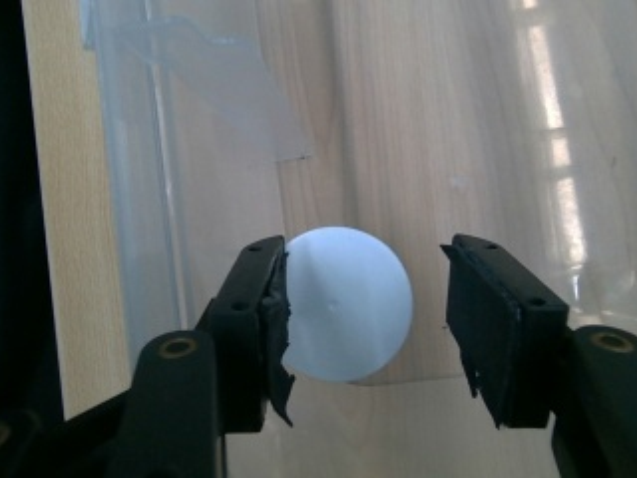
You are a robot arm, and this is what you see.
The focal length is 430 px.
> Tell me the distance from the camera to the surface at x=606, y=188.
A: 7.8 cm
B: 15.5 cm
B
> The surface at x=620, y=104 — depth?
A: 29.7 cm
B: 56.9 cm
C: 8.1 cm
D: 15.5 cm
D
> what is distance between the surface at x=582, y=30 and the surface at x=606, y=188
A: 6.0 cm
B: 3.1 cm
A
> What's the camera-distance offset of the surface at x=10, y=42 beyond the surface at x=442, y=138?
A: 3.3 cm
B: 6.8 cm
A
